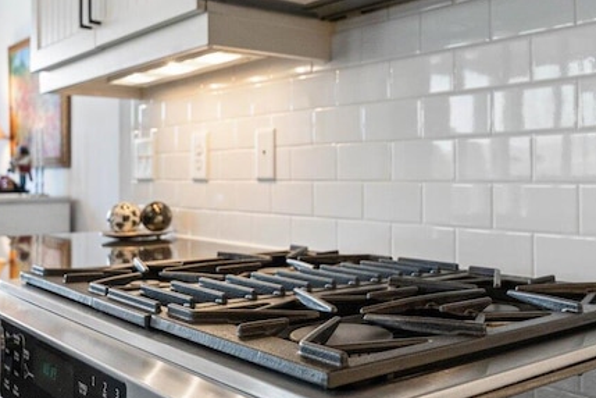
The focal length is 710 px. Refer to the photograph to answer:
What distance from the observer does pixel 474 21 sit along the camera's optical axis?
4.22ft

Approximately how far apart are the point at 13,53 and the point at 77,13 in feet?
9.65

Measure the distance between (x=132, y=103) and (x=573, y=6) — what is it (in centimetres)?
169

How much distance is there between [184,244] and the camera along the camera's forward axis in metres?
1.98

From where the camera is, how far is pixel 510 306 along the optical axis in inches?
35.4

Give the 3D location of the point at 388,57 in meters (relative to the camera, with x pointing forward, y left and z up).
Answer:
(1.46, -0.19, 0.29)

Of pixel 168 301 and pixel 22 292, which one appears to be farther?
pixel 22 292

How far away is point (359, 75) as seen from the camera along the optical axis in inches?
60.5

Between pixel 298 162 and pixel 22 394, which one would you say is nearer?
pixel 22 394

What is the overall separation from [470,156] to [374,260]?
26cm

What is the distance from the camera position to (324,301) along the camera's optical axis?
2.76 ft

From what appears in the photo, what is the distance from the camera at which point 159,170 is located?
7.64ft

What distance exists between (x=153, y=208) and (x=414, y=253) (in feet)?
3.04

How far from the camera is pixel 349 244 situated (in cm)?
158

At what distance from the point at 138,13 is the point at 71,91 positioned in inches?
26.9

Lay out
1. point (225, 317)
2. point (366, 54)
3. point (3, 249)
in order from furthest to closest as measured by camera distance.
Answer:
point (3, 249)
point (366, 54)
point (225, 317)

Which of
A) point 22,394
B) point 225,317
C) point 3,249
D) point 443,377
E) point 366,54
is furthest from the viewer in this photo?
point 3,249

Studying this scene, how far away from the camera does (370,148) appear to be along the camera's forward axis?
4.97 feet

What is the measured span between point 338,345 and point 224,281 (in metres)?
0.45

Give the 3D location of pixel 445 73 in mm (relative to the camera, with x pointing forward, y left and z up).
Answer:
(1342, -283, 242)

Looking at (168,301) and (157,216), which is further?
(157,216)

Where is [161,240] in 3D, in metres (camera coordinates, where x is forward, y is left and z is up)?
(2.13, 0.41, -0.12)

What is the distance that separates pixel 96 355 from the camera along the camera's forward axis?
79 centimetres
